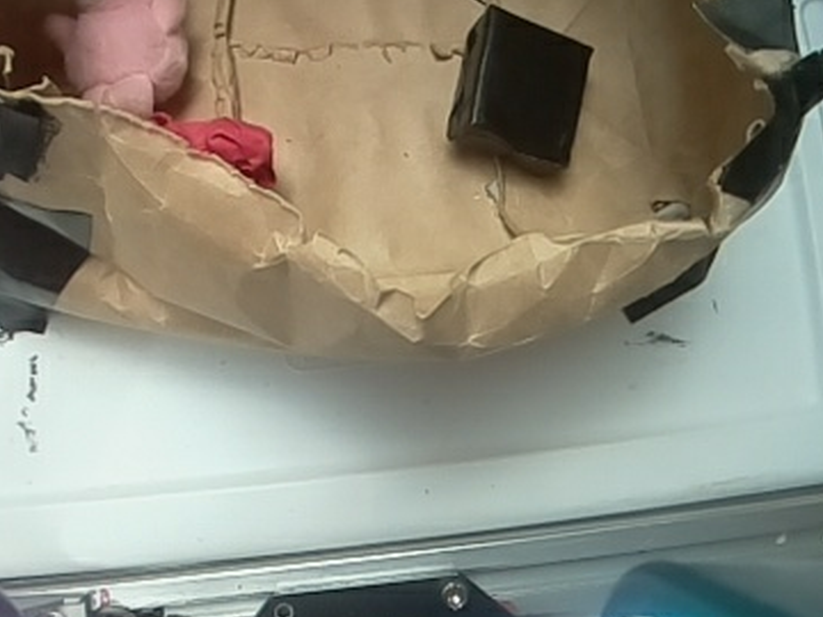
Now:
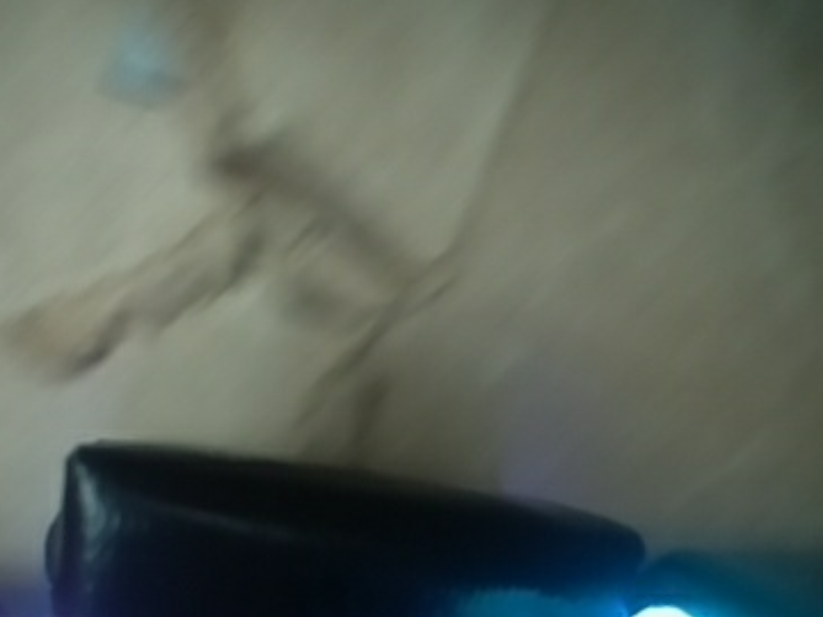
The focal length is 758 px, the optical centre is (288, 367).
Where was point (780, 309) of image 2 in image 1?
[623, 98]
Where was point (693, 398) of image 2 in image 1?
[591, 112]
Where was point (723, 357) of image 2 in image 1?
[602, 105]
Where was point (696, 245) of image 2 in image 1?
[604, 76]
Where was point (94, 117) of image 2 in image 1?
[462, 4]
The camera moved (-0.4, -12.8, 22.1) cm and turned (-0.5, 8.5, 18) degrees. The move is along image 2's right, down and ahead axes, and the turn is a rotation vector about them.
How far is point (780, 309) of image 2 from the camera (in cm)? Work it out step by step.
Match in image 1: (623, 98)
Lens distortion: too large to triangulate
Depth by eye ≈ 7.7 cm
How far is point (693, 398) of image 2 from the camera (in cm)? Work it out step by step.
Match in image 1: (591, 112)
Lens distortion: too large to triangulate
Depth by eye ≈ 7.5 cm
